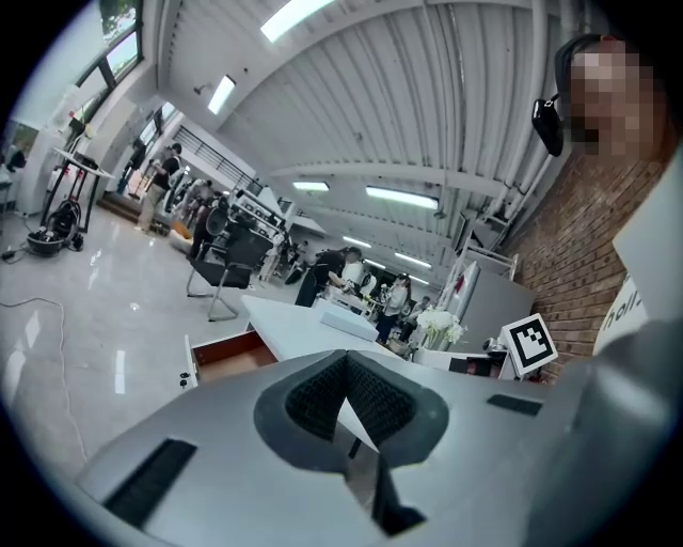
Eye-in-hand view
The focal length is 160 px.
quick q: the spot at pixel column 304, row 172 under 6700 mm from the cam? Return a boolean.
true
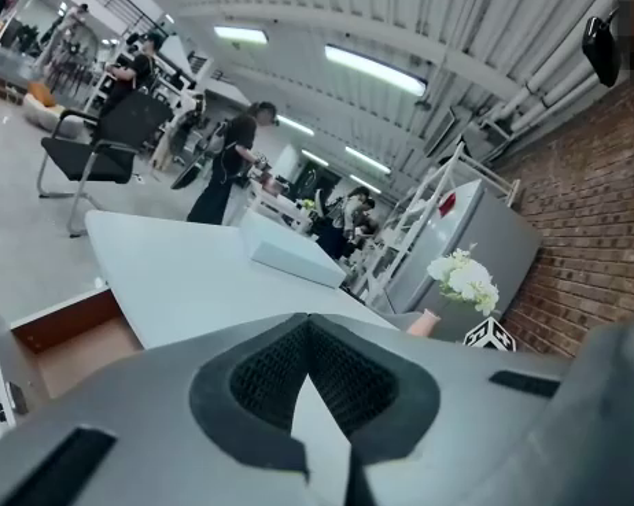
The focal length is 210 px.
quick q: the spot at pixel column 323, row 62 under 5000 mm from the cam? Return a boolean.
true
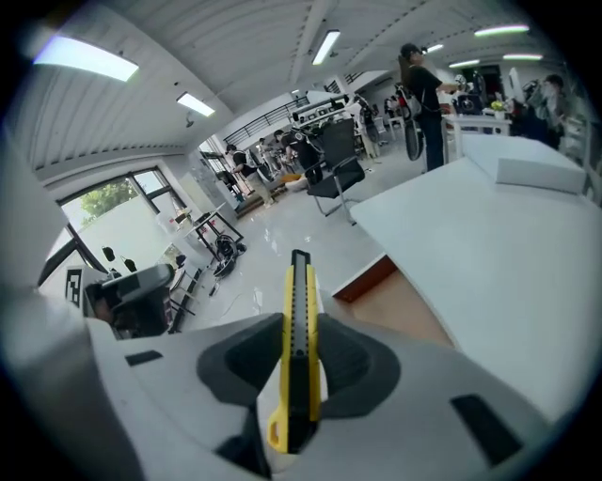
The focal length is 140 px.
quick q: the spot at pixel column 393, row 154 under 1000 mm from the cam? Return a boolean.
false
